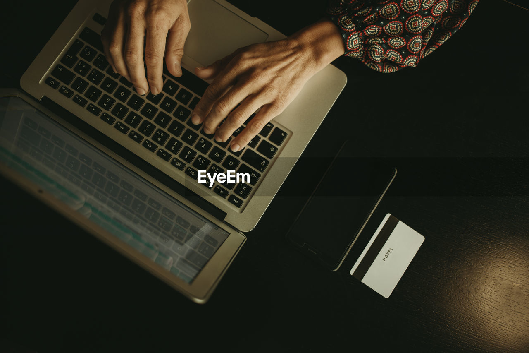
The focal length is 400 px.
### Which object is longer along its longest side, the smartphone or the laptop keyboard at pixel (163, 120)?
In real life, the laptop keyboard.

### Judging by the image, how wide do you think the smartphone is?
About 74 mm across.

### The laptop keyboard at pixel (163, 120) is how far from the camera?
It's about 465 mm away.

